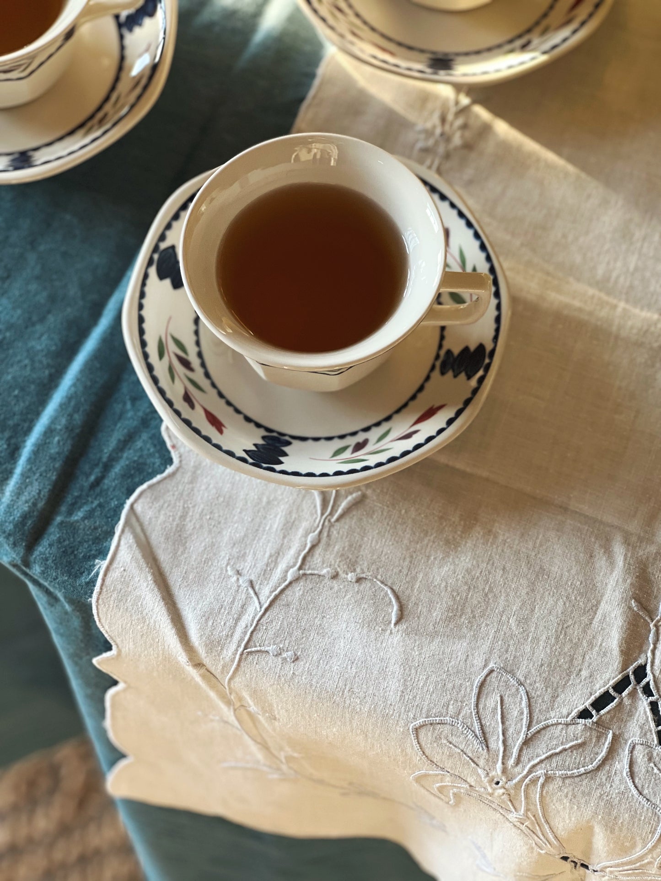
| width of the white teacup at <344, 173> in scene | 89 mm |
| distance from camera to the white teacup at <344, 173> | 420 mm |
